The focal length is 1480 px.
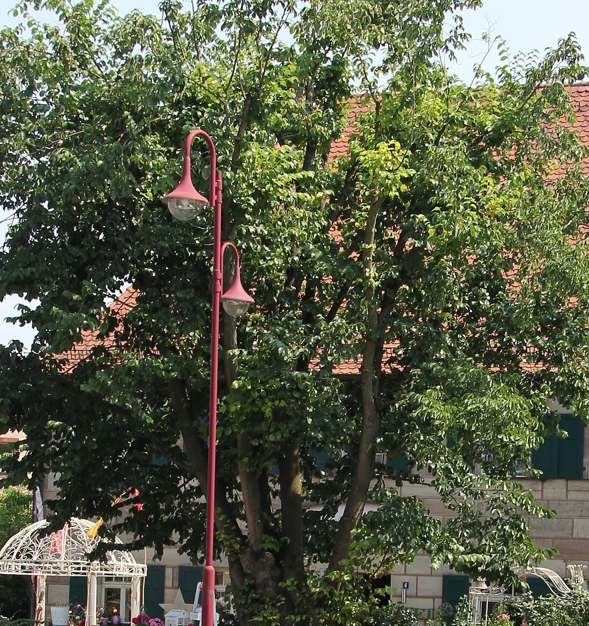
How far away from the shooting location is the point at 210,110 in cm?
2061

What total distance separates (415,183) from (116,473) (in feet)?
22.1

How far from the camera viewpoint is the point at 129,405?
20190 millimetres

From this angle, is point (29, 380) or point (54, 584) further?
point (54, 584)

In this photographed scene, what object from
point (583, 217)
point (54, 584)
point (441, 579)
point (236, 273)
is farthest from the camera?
point (54, 584)

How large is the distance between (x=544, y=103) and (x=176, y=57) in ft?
17.8

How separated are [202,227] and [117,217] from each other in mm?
1236

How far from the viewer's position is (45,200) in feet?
68.1

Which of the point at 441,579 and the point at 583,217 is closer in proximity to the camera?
the point at 583,217

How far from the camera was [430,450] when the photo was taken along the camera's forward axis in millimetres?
20615

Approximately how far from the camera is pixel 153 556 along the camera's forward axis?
1139 inches

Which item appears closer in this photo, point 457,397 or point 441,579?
point 457,397

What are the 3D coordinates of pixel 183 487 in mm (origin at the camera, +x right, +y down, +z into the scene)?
(-1823, 2868, 24369)

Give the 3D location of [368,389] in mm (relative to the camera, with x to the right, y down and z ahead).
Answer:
(1088, 1122, 21537)

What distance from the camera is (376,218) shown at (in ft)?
70.6

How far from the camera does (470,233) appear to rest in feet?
66.2

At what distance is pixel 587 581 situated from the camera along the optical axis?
25.8 m

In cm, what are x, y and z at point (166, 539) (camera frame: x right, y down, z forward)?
(-209, 372, 2443)

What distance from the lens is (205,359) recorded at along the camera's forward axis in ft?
68.8

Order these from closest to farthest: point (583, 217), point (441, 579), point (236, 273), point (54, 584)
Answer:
point (236, 273)
point (583, 217)
point (441, 579)
point (54, 584)

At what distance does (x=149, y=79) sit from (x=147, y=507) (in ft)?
23.8

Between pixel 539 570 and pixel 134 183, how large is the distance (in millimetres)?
9550

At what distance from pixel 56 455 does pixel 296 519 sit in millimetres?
3798
